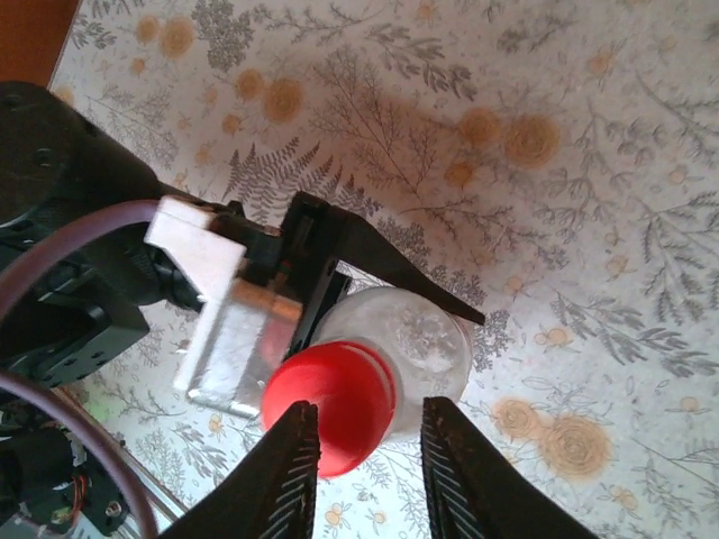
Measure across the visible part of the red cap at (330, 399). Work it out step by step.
Real size ≈ 3.0 cm
Edge pixels: (287, 362), (380, 441)
Size in the image = sqrt((380 - 287)^2 + (441 - 362)^2) = 122 px
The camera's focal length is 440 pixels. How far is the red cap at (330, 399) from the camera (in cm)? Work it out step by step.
Depth = focal length * real size / size in the image = 440 * 3.0 / 122 = 10.8 cm
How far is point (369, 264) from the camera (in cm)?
20.3
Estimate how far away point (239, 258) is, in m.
0.140
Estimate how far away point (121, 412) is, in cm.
45.5
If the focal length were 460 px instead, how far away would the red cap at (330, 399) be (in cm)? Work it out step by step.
Depth = focal length * real size / size in the image = 460 * 3.0 / 122 = 11.3 cm
